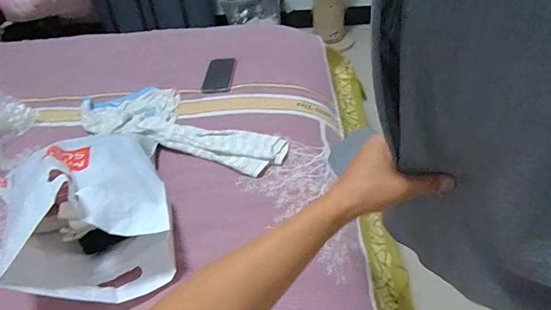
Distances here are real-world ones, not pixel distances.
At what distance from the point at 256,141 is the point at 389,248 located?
382 millimetres

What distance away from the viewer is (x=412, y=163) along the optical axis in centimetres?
38.0

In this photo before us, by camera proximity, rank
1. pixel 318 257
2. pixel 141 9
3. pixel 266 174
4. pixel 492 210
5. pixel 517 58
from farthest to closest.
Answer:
pixel 141 9
pixel 266 174
pixel 318 257
pixel 492 210
pixel 517 58

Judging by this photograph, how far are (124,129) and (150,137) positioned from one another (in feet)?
0.24

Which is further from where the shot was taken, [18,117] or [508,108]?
[18,117]

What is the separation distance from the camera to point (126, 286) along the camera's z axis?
0.65 m

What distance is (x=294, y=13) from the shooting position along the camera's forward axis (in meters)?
2.52

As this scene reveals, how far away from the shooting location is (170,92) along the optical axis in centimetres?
105.0

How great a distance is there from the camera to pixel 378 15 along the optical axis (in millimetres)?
288

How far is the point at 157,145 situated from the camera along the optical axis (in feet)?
2.95

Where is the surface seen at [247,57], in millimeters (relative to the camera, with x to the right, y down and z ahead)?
(-85, -300, 1217)

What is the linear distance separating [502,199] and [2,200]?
0.88m

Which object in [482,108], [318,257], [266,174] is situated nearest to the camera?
[482,108]

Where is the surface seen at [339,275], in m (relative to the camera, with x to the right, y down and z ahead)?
(0.109, 0.206, 0.681)

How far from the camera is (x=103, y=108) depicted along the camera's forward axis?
1.02 m

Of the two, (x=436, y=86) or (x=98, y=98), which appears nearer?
(x=436, y=86)

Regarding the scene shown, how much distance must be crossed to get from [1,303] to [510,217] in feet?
2.53

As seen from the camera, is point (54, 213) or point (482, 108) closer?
point (482, 108)

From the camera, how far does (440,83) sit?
297mm

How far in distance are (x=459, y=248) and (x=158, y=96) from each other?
83.5cm

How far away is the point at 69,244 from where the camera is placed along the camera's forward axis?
712 millimetres

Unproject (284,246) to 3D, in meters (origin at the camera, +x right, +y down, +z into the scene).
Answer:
(0.009, 0.083, 0.361)

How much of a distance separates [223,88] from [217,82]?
0.135 feet
